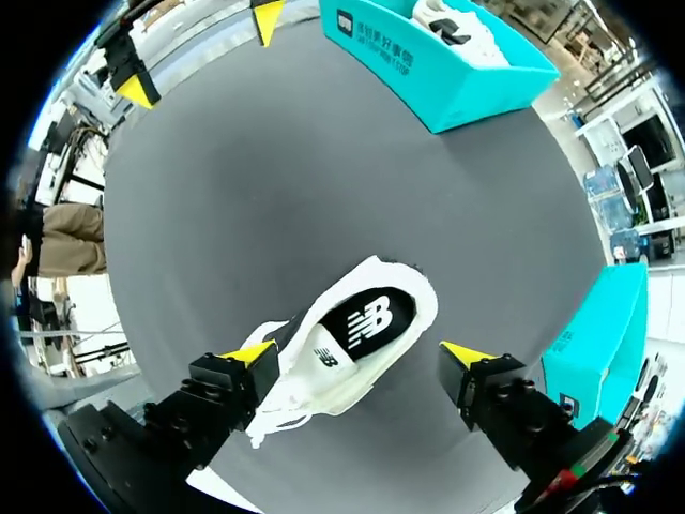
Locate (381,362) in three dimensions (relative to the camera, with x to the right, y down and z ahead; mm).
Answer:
(19, 85, 180)

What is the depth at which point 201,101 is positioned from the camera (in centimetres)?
27.1

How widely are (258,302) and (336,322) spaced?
0.113 m

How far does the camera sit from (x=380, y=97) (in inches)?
10.93

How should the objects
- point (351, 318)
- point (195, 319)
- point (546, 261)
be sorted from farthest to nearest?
point (546, 261) > point (195, 319) > point (351, 318)

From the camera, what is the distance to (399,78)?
24.4 cm

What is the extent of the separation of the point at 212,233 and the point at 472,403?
0.323 meters

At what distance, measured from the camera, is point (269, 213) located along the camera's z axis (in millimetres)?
262

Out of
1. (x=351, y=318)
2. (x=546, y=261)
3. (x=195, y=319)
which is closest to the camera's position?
(x=351, y=318)

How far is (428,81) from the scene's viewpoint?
0.207 m

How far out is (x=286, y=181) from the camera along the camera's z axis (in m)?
0.265

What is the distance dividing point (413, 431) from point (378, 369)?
0.593 ft

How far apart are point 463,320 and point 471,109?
0.965 ft

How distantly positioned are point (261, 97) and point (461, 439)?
2.140 feet

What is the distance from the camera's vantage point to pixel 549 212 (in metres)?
0.279

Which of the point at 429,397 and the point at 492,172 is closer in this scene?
the point at 429,397

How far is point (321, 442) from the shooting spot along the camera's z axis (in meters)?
0.246

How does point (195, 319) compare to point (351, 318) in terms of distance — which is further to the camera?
point (195, 319)

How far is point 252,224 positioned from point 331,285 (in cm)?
12.8

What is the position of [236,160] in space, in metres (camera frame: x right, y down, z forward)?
(-0.179, -0.150, 0.265)

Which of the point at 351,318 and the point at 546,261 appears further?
the point at 546,261

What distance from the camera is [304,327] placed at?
170 mm

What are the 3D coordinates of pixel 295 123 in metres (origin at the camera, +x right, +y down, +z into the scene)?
(-0.092, -0.202, 0.271)
